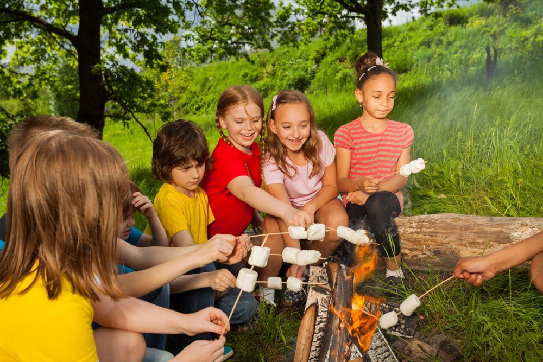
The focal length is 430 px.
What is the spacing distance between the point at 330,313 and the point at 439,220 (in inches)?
52.4

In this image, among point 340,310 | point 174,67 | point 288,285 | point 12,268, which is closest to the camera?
point 12,268

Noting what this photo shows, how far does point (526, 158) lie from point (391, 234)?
6.48ft

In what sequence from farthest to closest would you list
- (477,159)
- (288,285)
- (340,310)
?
(477,159)
(288,285)
(340,310)

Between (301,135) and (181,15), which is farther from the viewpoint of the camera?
(181,15)

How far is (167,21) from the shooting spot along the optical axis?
6309mm

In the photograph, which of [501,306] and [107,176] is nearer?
[107,176]

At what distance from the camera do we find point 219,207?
130 inches

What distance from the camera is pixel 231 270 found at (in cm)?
334

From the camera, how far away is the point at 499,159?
4.10 m

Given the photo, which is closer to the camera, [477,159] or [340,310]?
[340,310]

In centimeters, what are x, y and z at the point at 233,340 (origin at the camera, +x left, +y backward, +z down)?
(26, -292, 107)

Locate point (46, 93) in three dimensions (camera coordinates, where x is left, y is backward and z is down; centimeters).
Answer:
(1100, -2122, -427)

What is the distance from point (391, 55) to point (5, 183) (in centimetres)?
1073

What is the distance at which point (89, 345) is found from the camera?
1.58m

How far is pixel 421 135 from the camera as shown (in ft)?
16.2

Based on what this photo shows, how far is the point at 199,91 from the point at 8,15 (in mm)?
8311

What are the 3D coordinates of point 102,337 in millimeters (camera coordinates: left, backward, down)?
(745, -1919, 691)

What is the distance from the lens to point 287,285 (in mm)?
2760

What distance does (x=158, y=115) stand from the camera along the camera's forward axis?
25.6 ft

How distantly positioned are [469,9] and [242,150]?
37.7ft

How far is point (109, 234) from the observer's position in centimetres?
169

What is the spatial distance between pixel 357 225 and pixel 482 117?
2.59 m
